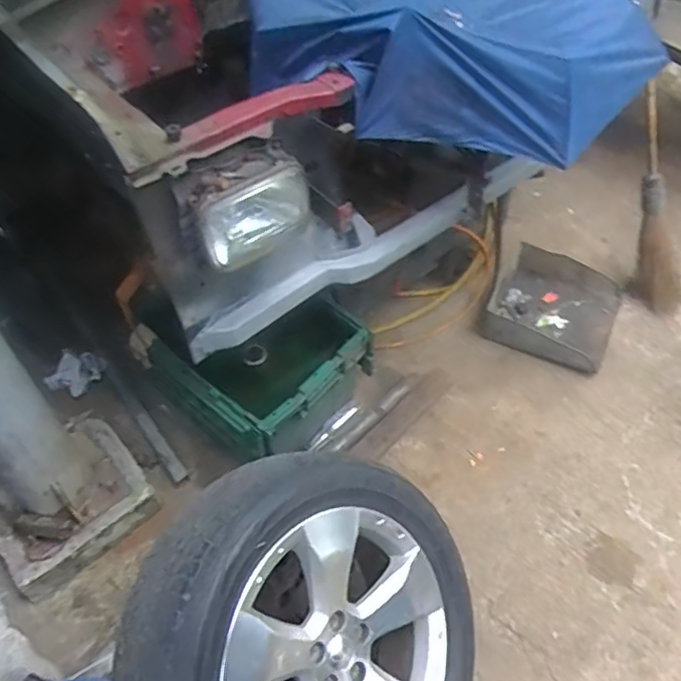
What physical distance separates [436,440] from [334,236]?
2.474 ft

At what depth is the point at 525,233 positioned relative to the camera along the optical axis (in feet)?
7.444

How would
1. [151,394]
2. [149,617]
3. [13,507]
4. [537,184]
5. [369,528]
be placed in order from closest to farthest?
[149,617]
[369,528]
[13,507]
[151,394]
[537,184]

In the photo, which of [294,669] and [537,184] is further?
[537,184]

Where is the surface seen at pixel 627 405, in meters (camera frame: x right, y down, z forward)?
(0.880, 0.197, 1.812)

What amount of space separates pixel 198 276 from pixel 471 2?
0.777 meters

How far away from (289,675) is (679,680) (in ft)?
3.042

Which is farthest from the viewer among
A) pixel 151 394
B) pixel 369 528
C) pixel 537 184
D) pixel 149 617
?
pixel 537 184

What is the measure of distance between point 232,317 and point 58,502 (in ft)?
2.277

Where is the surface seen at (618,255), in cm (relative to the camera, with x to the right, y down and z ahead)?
(108.6, -33.3, 228.4)

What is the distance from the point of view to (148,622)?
87.3cm

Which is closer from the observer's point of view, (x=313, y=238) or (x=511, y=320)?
(x=313, y=238)

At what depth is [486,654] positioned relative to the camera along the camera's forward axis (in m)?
1.376

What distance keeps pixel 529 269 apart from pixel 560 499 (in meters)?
0.955

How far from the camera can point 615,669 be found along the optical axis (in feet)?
4.420

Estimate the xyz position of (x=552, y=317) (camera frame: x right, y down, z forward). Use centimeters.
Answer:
(73.4, -7.9, 203.1)

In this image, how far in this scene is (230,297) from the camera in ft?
3.734

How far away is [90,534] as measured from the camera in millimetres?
1496

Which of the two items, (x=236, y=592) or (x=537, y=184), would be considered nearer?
(x=236, y=592)

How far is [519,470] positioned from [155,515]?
98.8 cm

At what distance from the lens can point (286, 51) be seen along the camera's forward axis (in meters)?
1.026

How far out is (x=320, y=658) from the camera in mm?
1024

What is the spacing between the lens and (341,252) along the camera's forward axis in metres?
1.245
